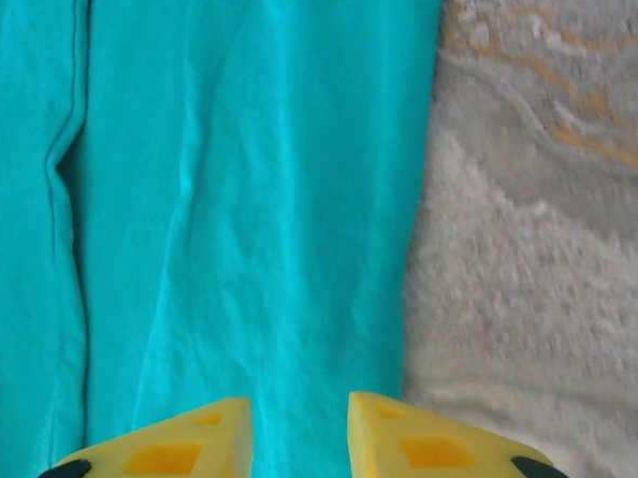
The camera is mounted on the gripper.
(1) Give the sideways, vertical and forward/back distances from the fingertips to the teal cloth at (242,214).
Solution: left: 1.8 centimetres, up: 2.5 centimetres, forward: 6.1 centimetres
